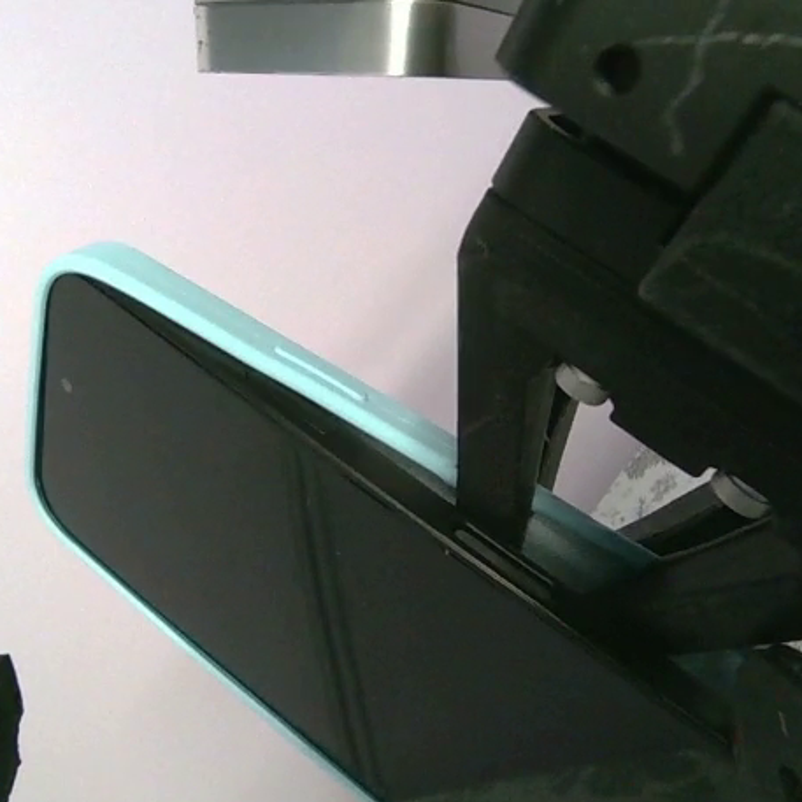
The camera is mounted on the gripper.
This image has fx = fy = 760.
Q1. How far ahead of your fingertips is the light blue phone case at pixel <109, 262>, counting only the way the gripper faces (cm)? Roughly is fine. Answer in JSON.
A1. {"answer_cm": 6}

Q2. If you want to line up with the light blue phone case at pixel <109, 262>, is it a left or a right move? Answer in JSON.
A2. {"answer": "left"}

